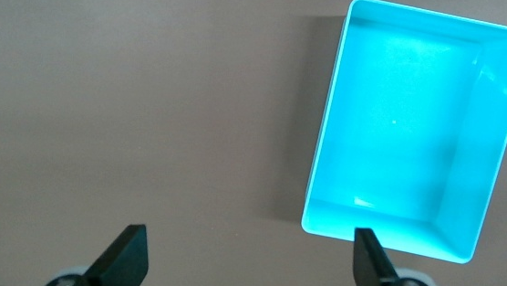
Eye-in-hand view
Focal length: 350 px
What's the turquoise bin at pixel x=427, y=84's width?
Around 24.8 centimeters, I'd say.

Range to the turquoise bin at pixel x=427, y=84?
Around 55.2 centimeters.

